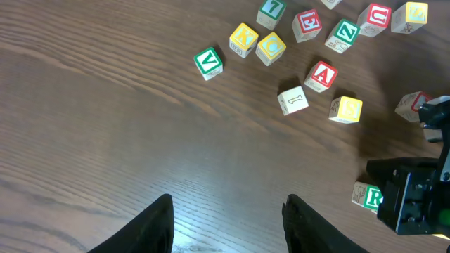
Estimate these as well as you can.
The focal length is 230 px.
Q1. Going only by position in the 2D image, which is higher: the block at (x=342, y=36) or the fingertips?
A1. The block at (x=342, y=36)

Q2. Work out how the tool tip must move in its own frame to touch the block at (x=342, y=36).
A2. Right 16.1 cm, up 4.7 cm, forward 26.7 cm

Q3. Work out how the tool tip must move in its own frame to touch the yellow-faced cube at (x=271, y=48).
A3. Right 6.1 cm, up 3.1 cm, forward 25.9 cm

